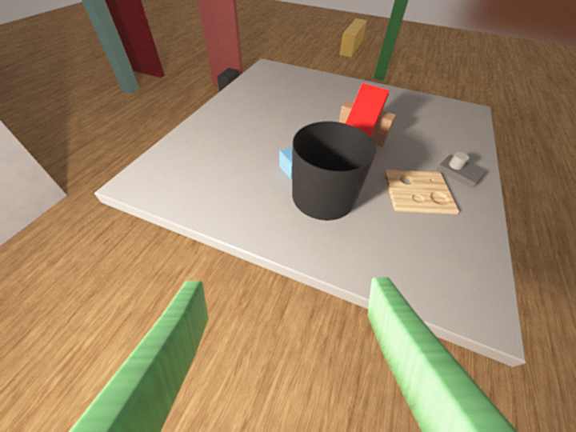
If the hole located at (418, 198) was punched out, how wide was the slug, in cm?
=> 2.4 cm
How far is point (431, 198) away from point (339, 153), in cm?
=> 20.8 cm
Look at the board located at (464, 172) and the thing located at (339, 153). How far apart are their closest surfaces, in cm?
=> 21.0 cm
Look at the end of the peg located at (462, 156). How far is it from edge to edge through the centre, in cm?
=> 2.8 cm
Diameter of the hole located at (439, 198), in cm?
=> 3.6 cm
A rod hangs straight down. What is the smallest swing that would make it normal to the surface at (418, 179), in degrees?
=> 0°
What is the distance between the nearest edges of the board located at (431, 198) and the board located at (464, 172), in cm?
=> 1.3 cm
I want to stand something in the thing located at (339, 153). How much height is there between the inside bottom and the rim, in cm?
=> 11.9 cm
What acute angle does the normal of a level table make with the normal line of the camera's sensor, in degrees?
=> 39°
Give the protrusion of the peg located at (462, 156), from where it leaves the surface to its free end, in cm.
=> 2.5 cm
